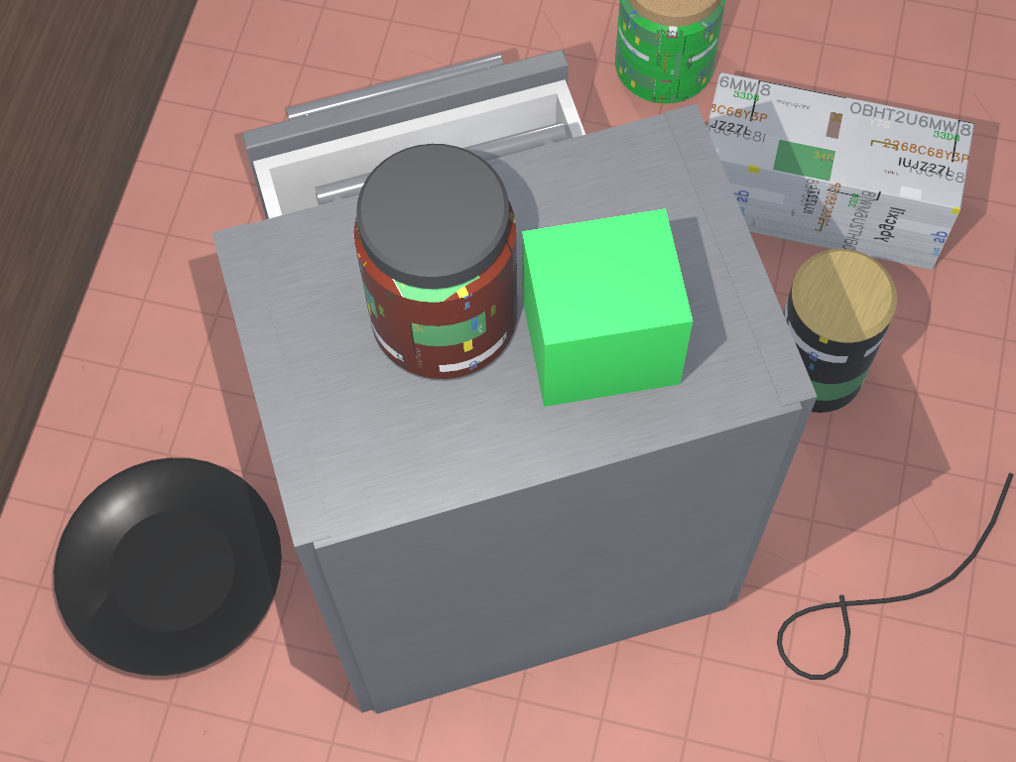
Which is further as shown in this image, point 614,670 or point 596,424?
point 614,670

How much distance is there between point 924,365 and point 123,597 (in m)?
0.566

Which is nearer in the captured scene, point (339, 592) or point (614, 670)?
point (339, 592)

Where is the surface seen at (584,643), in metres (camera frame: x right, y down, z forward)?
(0.049, 0.167, 1.068)

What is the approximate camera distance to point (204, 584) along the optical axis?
43.47 inches

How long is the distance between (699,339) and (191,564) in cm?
45.2

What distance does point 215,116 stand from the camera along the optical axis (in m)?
1.255

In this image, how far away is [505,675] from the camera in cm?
108.1

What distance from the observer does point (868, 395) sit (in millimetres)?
1157

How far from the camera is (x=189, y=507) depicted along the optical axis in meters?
1.125

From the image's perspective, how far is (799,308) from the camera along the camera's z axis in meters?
1.052

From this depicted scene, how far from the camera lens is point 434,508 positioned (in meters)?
0.771

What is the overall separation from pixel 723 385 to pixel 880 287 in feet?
0.978

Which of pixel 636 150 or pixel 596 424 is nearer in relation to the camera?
pixel 596 424

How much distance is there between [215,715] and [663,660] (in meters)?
0.289

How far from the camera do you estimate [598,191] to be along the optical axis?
83.8 cm

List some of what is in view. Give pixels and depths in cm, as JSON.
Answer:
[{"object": "block", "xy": [605, 307], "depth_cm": 73.5}, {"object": "plate", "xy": [168, 567], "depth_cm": 110.9}]

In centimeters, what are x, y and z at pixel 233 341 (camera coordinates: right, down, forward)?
(-19.3, -2.8, 118.0)
